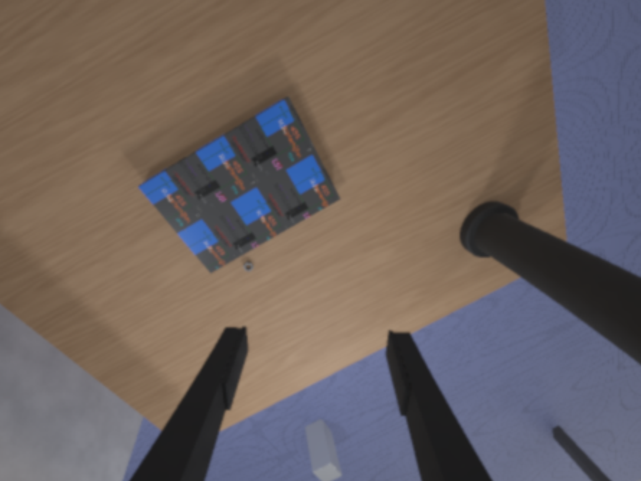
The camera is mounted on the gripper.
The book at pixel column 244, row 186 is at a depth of 39 cm.
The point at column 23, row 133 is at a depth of 34 cm.
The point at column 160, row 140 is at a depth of 37 cm.
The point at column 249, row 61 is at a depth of 36 cm.
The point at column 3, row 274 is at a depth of 40 cm.
